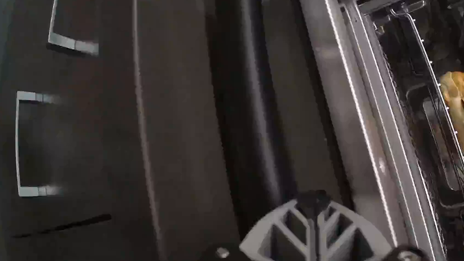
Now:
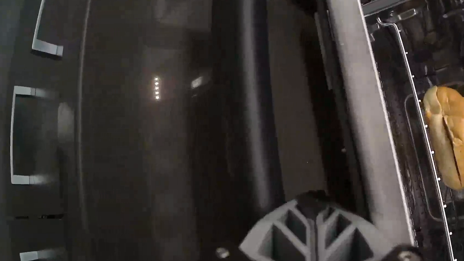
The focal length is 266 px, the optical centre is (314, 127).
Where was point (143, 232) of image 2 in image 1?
[212, 220]
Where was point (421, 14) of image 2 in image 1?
[429, 5]
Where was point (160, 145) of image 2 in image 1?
[216, 131]
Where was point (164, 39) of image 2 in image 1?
[206, 26]
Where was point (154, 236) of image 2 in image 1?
[221, 224]
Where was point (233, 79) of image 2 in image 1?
moved
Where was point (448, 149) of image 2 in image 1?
out of view
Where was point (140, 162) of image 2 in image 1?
[201, 148]
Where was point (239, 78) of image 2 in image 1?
moved
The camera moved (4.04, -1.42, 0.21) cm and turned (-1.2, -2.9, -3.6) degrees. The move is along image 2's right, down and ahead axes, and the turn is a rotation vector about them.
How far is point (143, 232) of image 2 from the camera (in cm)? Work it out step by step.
Match in image 1: (212, 220)
Lens distortion: too large to triangulate
Depth by eye ≈ 12.2 cm
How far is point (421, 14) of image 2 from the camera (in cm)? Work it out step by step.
Match in image 1: (429, 5)
Lens distortion: too large to triangulate
Depth by eye ≈ 29.9 cm
